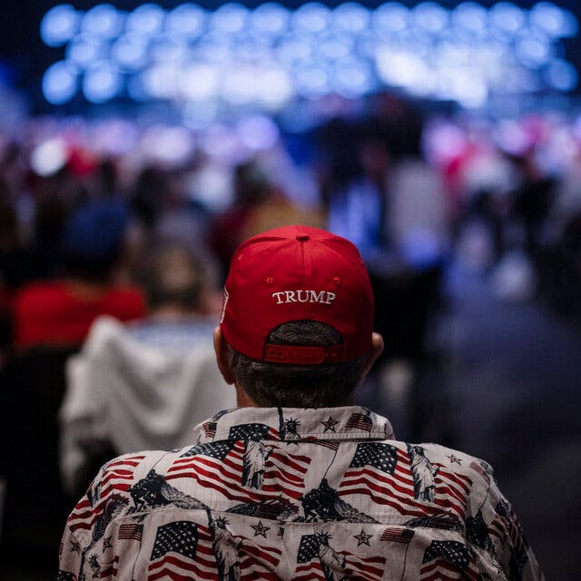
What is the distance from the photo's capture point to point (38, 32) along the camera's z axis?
7.36 metres

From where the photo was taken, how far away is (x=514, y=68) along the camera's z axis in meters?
9.52

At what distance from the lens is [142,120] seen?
1237cm

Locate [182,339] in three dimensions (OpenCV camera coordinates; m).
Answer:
(-0.34, 0.15, 2.73)

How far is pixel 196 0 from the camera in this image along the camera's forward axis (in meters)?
8.45

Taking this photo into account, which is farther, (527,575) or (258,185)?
(258,185)

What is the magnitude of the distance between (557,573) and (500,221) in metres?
8.25

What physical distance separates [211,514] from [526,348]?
6239 millimetres

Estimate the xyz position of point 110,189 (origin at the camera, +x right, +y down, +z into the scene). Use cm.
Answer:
(-164, -92, 799)

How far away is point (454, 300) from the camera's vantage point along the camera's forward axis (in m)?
9.06

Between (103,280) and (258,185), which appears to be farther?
(258,185)

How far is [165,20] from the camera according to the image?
8.82m

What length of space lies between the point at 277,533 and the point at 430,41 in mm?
8000

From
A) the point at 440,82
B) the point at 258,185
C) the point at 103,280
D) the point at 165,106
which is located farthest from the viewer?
the point at 165,106

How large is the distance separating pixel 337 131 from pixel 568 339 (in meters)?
3.02

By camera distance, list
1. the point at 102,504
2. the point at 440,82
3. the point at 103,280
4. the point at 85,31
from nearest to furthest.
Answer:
the point at 102,504, the point at 103,280, the point at 85,31, the point at 440,82

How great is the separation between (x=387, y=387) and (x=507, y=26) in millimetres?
3940

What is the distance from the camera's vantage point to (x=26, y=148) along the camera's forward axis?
412 inches

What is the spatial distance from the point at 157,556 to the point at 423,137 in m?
6.79

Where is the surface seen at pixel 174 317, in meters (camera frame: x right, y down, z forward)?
(-0.38, 0.09, 2.88)

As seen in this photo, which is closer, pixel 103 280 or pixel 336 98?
pixel 103 280

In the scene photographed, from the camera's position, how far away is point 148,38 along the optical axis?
9.01m

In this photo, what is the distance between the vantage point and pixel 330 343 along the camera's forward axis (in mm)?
1161
